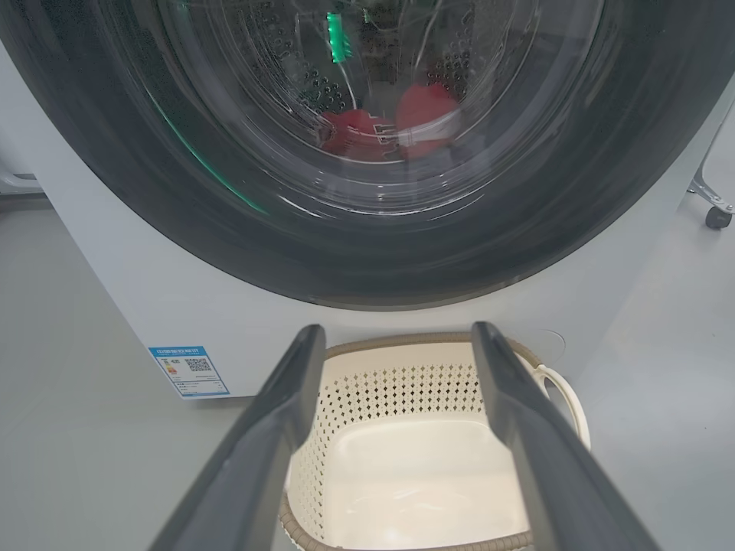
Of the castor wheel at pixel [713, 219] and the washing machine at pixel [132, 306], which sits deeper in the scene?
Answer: The castor wheel
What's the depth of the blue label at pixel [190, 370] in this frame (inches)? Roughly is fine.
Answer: 18 in
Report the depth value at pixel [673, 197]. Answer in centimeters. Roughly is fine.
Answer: 32 cm
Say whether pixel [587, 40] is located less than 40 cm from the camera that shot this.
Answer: Yep
